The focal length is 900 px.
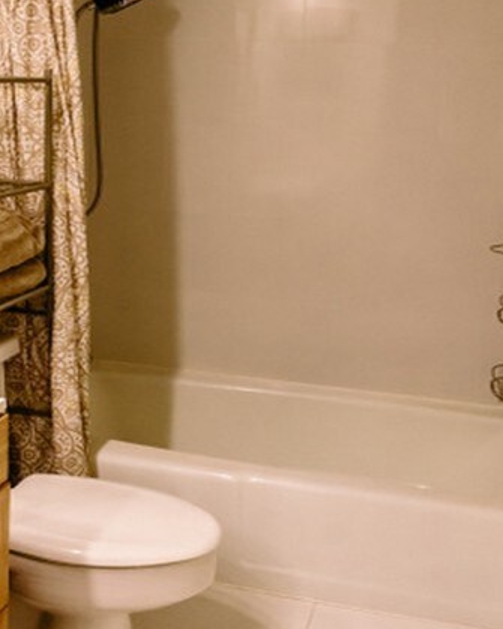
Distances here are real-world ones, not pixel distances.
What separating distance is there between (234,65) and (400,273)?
0.87 meters

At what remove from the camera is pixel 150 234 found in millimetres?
3126

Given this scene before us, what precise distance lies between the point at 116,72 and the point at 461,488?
5.82 ft

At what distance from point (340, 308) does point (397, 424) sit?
42 cm

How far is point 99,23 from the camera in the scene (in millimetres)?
2992

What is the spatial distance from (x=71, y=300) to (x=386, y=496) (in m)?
0.94

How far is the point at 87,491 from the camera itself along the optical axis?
2096 millimetres

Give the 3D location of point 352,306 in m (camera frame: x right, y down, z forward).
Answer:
(0.33, -0.03, 3.01)

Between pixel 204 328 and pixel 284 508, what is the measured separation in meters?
0.94

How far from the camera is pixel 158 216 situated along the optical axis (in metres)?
3.11

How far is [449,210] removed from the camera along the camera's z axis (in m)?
2.87

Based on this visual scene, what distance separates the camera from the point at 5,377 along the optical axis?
7.80ft

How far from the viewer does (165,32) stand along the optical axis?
2.97 meters

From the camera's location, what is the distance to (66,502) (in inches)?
80.1

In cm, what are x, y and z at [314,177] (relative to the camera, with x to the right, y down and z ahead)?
(21, -45, 295)

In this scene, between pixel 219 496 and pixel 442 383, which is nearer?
pixel 219 496

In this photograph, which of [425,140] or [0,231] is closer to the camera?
[0,231]

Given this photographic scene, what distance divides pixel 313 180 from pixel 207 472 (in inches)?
42.4

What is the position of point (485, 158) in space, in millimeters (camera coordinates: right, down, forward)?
(726, -486, 2816)

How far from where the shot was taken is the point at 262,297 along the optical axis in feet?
10.1

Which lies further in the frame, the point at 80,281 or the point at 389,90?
the point at 389,90
